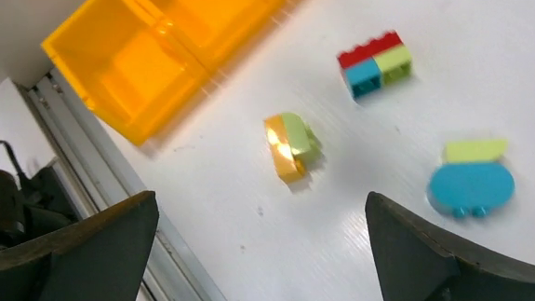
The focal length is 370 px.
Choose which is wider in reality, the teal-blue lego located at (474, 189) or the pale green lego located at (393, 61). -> teal-blue lego
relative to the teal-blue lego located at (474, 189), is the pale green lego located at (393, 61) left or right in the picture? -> left
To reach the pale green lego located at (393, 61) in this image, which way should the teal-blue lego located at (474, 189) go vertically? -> up
